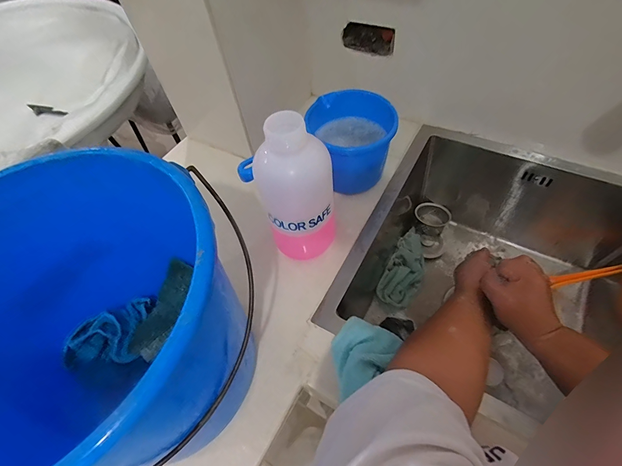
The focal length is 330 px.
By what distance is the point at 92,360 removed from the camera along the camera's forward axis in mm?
392

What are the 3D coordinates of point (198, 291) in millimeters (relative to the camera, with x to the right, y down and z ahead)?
(-71, 36, 204)

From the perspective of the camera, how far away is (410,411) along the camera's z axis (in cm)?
23.0

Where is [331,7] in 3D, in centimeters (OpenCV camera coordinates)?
(3.6, -40.3, 58.1)

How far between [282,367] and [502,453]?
0.243m

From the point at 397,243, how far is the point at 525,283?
0.336m

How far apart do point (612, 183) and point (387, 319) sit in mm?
434

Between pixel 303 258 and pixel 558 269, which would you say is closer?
pixel 303 258

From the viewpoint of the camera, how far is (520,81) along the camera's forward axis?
51.7 cm

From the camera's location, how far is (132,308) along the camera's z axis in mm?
428

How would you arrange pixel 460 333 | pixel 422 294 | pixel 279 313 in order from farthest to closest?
1. pixel 422 294
2. pixel 279 313
3. pixel 460 333

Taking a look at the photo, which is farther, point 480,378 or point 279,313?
point 279,313

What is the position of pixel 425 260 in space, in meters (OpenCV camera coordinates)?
(0.244, 0.059, 0.694)

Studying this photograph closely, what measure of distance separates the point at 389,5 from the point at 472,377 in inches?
21.76

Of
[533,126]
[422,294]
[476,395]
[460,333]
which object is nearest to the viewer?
[476,395]

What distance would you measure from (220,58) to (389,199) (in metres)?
0.334

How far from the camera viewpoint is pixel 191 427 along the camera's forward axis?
0.888 feet

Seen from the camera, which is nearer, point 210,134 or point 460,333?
point 460,333

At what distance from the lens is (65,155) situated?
287 mm

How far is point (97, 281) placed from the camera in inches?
15.76

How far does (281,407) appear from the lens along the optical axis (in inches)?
15.45

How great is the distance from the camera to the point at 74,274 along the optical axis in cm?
37.9

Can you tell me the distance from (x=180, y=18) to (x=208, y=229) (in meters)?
0.382
